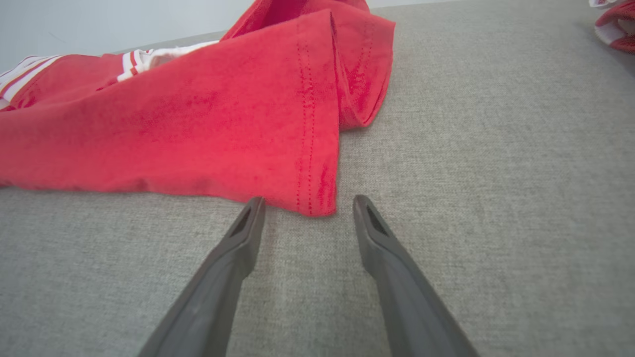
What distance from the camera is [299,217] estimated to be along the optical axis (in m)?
0.110

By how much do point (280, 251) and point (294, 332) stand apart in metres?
0.032

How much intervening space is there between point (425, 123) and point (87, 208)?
200mm

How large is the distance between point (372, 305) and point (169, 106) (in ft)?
0.472

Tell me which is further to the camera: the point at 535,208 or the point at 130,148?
the point at 130,148

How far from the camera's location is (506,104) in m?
0.124

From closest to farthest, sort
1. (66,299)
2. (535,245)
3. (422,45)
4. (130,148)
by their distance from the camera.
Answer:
1. (535,245)
2. (66,299)
3. (130,148)
4. (422,45)

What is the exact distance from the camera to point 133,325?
0.098m

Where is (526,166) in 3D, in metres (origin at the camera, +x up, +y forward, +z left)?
(0.012, 0.102, -0.089)

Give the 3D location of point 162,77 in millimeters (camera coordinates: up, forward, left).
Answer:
(66, 132, 87)

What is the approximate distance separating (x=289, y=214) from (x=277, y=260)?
0.022m

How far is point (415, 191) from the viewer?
0.106 metres

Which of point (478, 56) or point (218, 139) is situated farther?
point (478, 56)

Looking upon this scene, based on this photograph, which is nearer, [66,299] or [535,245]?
[535,245]

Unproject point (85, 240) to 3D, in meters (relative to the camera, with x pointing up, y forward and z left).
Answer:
(-0.025, 0.127, 0.127)

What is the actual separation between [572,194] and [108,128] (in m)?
0.231

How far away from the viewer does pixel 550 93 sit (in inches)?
4.85

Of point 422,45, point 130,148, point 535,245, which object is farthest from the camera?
point 422,45

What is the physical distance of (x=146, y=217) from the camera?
127 millimetres

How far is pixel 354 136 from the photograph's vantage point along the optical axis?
0.426ft

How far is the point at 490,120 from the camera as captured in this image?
0.390ft

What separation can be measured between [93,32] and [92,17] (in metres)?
0.032

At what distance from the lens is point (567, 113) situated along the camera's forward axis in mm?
114
